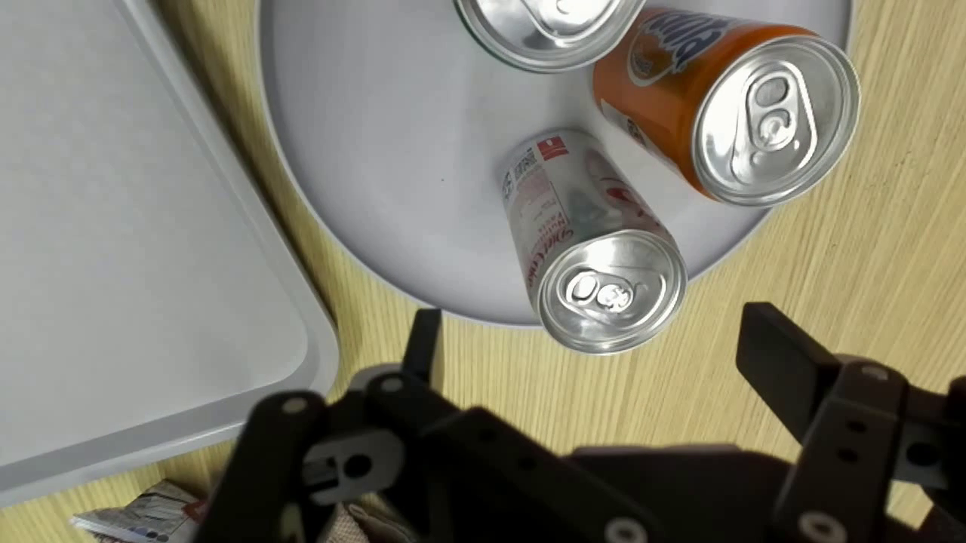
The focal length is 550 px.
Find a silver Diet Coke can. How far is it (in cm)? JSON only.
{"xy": [540, 199], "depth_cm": 21.7}
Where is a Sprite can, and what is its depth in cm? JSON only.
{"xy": [559, 29], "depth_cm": 15.2}
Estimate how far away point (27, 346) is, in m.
0.304
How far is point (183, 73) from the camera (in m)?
0.231
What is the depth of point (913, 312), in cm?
35.3
